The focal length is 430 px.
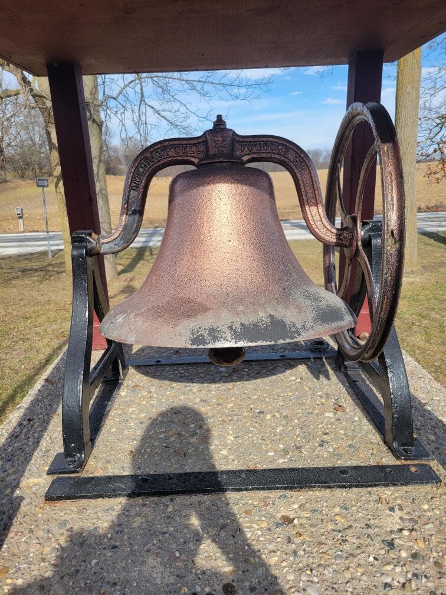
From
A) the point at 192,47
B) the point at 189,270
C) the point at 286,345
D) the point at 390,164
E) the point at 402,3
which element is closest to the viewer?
the point at 390,164

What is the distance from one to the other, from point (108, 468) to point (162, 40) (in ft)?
7.09

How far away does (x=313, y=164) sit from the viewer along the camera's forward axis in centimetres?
187

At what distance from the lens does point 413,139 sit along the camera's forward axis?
587 centimetres

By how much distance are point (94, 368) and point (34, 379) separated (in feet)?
4.36

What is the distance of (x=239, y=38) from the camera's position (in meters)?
2.27

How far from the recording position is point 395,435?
6.50ft

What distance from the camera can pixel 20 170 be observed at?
5859 mm

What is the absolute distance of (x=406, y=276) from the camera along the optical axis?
6.27m

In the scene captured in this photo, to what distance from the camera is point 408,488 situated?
70.6 inches

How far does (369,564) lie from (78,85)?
289cm

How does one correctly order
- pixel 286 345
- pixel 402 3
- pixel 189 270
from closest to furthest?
1. pixel 189 270
2. pixel 402 3
3. pixel 286 345

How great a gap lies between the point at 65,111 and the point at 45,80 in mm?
4200

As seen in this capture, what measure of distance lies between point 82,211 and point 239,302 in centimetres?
187

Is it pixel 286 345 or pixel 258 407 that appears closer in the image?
pixel 258 407

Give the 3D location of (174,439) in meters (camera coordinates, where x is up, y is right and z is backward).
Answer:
(-0.73, -0.25, -2.22)

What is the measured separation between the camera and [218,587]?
1406 mm

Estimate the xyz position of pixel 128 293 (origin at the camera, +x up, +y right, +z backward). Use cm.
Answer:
(6, -134, -614)

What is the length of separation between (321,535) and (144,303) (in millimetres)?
1074

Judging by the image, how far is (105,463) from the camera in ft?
6.66

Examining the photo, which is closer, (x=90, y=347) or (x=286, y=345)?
(x=90, y=347)

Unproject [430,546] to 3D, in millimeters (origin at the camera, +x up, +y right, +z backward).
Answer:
(-879, 733, -1519)

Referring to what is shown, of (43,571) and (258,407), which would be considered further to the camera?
(258,407)
